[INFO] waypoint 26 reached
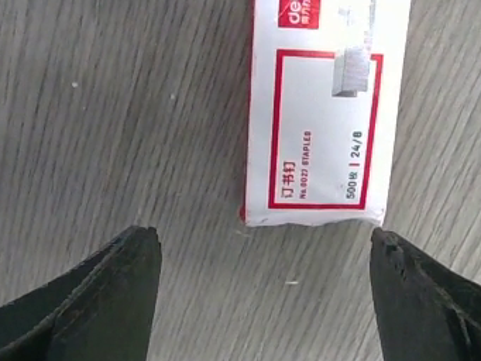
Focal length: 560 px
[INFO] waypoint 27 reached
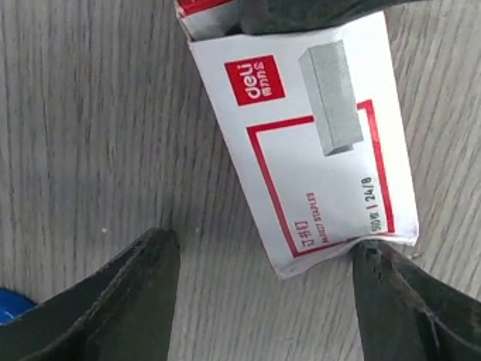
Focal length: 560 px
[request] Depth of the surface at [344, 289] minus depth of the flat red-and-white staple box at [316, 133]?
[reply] It's 4.0 centimetres deeper.
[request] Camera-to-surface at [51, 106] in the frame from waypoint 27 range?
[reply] About 14.0 centimetres from the camera.
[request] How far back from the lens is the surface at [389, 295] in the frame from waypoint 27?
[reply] Approximately 10.3 centimetres.
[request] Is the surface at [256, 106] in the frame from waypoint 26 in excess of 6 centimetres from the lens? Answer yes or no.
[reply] yes
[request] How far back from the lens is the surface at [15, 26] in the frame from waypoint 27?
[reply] Roughly 13.2 centimetres.
